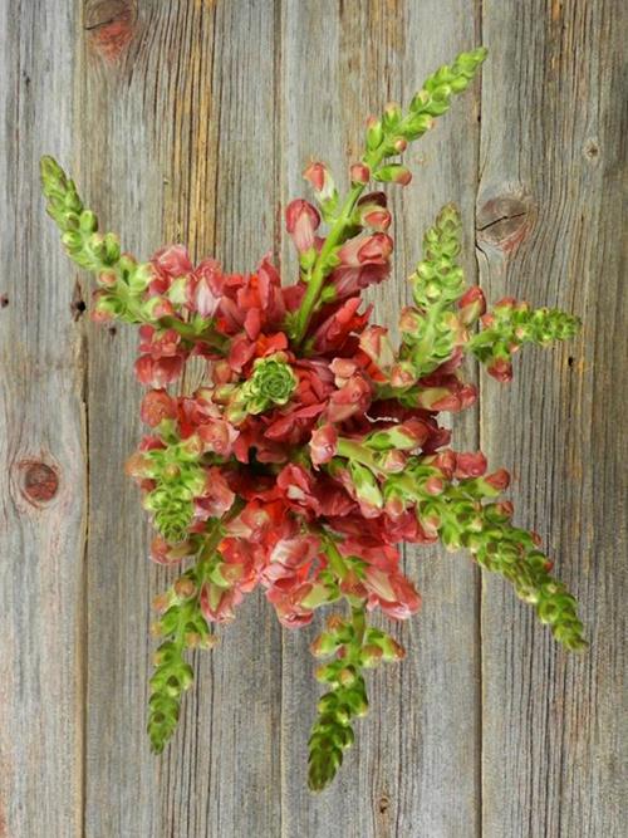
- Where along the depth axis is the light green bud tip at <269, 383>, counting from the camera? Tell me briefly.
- Around 74.6 cm.
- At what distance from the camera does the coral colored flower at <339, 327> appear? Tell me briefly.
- Around 79.3 cm.
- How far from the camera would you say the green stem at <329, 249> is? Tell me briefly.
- Estimated at 78.2 cm.
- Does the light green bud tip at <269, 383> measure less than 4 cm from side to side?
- yes
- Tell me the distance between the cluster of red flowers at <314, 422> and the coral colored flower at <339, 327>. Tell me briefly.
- Best guess: 4.8 cm.
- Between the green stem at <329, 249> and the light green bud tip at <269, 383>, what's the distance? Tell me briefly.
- Roughly 8.0 cm.
